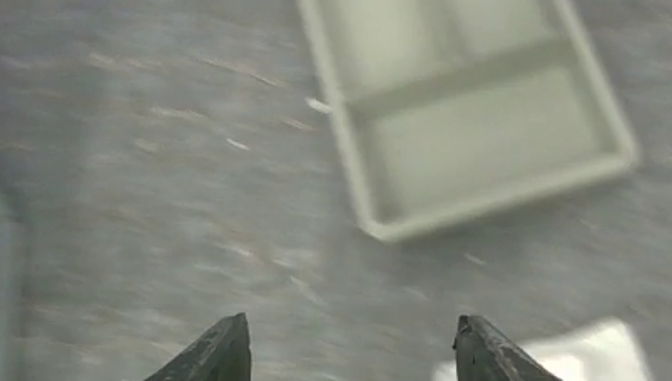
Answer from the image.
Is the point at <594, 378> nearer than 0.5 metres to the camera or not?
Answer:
Yes
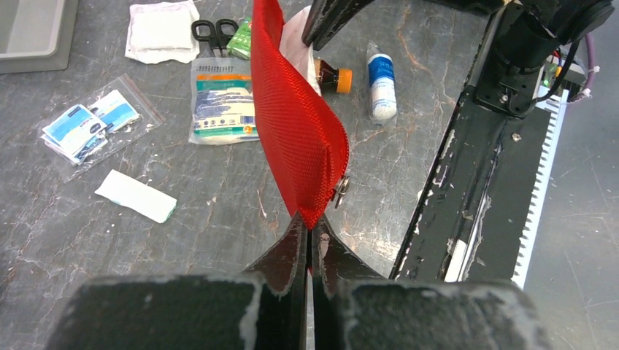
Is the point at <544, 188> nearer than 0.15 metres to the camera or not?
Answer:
No
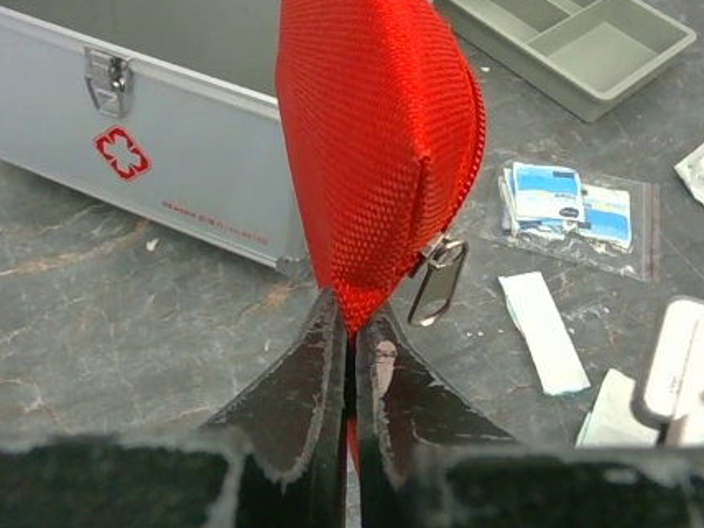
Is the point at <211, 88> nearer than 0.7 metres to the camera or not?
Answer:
Yes
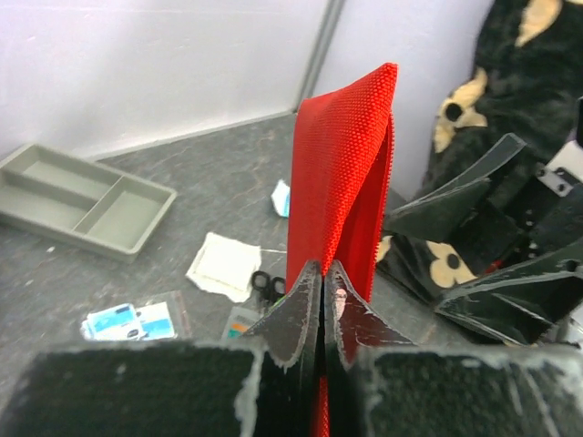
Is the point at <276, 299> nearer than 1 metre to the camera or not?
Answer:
Yes
